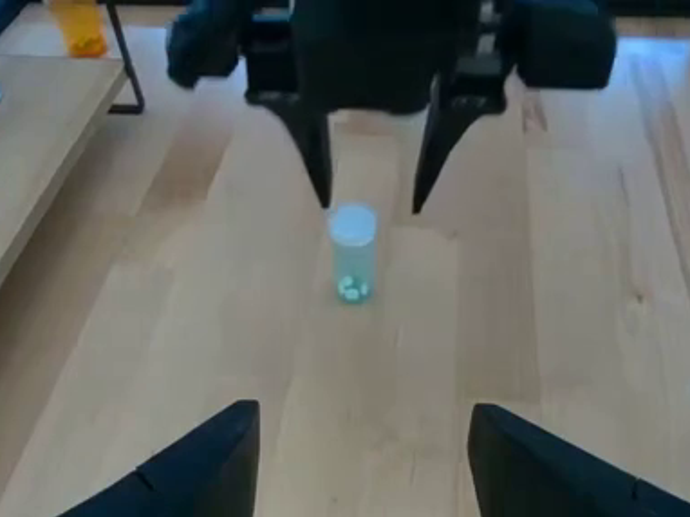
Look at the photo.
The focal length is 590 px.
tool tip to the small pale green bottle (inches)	9.2
